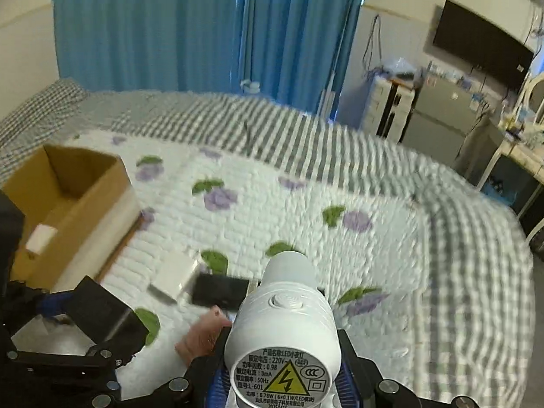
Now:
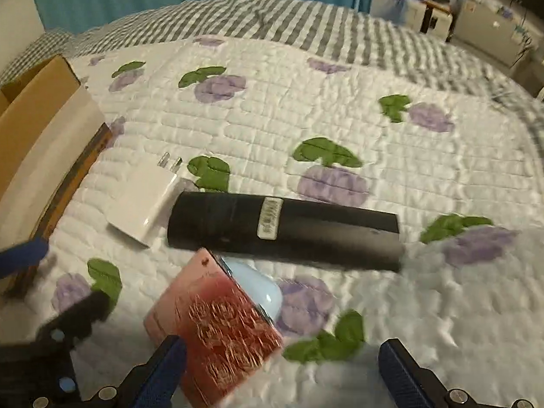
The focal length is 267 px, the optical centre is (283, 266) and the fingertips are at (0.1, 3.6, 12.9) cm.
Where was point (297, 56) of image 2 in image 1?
[272, 175]
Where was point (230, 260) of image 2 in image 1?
[229, 313]
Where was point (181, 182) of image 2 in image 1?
[198, 265]
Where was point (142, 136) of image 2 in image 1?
[169, 228]
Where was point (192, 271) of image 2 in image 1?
[209, 319]
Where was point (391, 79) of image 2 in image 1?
[334, 192]
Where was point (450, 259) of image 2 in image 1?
[348, 312]
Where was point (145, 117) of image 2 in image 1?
[170, 213]
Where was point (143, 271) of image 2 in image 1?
[173, 318]
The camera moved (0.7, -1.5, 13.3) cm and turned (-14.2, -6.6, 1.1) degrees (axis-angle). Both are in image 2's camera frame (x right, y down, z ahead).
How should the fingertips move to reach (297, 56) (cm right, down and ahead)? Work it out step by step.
Same point in image 1: (272, 175)
Lens distortion: too large to triangulate
Depth by eye ≈ 21.4 cm
Right of the camera ≈ 1.4 cm
Down from the camera ≈ -21.8 cm
Offset = (right, down, depth) - fingertips = (1.4, -21.8, 21.4) - (0.1, 3.6, 12.9) = (1.3, -25.4, 8.5) cm
Would the fingertips close on that exact spot? no
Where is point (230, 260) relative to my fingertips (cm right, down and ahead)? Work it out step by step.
Same point in image 1: (229, 313)
Lens distortion: small
With the camera's turn undone = (229, 313) rotated by (14.2, 6.6, -1.1) degrees = (261, 247)
Disparity in x = 261 - 230 = 31 px
Pixels from centre = 261 - 283 = -22 px
Depth = (focal length · move right - pixels from centre · move ahead) / disparity = (267 · 0.7 - (-22) · 13.3) / 31 = (186.9 - (-292.6)) / 31 = 479.5 / 31 = 15.5 cm
Right of the camera = (x - centre x) · depth / focal length = (230 - 283) · 15.5 / 267 = -3.1 cm
Down from the camera = (y - centre y) · depth / focal length = (260 - 266) · 15.5 / 267 = -0.3 cm
Offset = (right, down, depth) - fingertips = (-3.1, -0.3, 15.5) - (0.1, 3.6, 12.9) = (-3.2, -3.9, 2.6) cm
Would the fingertips close on that exact spot? no
